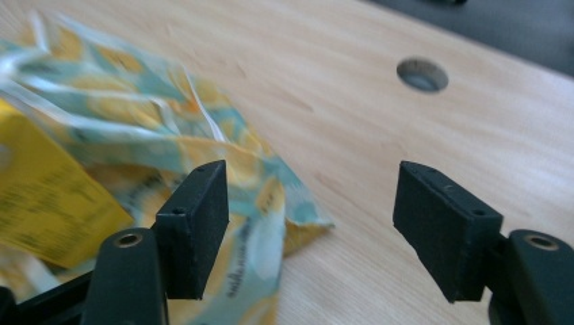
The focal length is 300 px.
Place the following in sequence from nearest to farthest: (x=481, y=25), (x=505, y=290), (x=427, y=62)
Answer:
1. (x=505, y=290)
2. (x=427, y=62)
3. (x=481, y=25)

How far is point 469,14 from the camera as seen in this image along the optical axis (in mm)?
1416

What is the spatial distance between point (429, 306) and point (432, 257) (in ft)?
0.373

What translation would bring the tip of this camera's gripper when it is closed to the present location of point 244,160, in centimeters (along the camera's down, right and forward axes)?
(-0.8, -3.6, 8.0)

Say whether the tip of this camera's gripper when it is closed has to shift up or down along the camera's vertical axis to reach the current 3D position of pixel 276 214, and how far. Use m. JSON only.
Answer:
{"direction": "down", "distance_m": 0.025}

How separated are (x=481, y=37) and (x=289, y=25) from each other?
1.399 m

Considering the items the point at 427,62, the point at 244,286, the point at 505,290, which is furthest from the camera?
the point at 427,62

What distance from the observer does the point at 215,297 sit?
0.496ft

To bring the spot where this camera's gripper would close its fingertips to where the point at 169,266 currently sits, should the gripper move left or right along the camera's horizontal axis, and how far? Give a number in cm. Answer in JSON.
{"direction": "left", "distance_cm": 3.7}

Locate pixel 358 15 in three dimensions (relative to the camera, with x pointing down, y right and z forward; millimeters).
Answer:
(-166, 81, 331)

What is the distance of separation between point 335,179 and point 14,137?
173 millimetres

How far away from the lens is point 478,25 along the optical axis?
1.372m

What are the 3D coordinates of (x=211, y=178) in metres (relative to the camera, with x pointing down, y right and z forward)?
(0.005, -0.022, 0.088)

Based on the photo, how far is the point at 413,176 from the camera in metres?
0.089

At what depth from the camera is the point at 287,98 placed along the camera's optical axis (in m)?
0.255

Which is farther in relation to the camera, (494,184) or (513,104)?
(513,104)

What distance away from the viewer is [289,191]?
0.193 m

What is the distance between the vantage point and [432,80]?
27.7 centimetres

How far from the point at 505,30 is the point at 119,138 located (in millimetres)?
1726

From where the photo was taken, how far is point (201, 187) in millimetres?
82

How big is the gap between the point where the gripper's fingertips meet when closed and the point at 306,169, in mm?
104

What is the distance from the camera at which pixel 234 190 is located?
7.13 inches

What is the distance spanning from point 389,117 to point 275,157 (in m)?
0.107

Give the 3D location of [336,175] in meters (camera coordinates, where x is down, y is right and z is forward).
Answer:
(0.010, 0.036, 0.215)

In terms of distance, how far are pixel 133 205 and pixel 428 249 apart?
7.05 inches

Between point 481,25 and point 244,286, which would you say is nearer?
point 244,286
